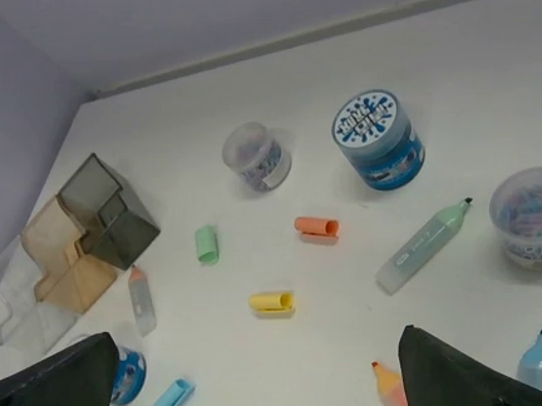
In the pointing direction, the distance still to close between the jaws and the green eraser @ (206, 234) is 317 mm.
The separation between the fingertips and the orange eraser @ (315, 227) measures 339 mm.
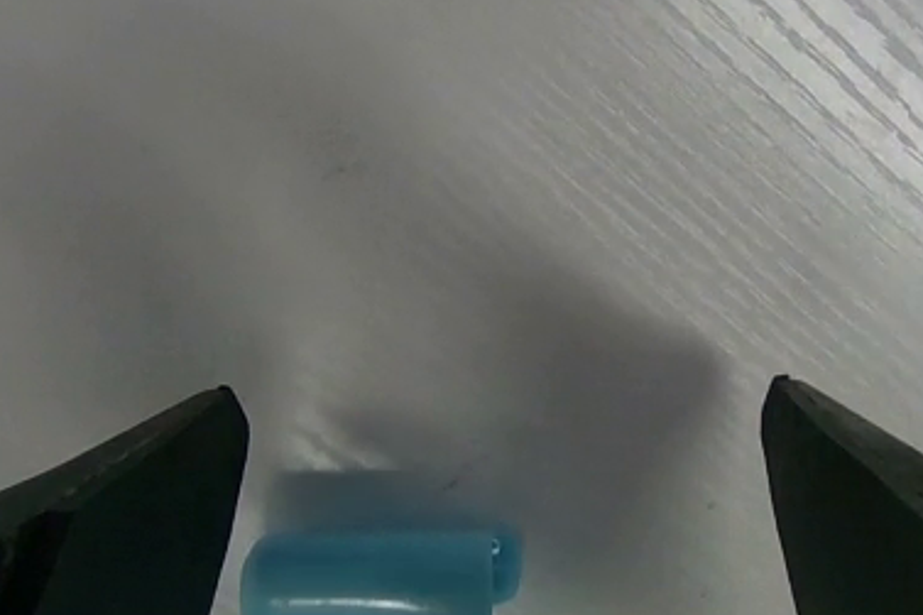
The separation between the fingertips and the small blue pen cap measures 42 mm.
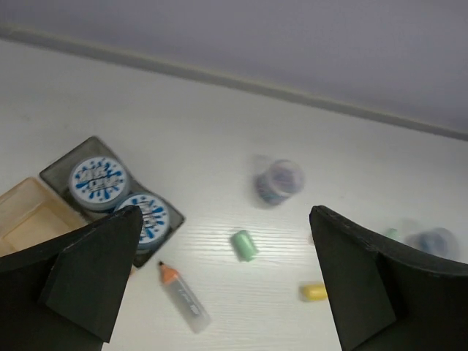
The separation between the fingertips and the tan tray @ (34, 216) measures 331 mm.
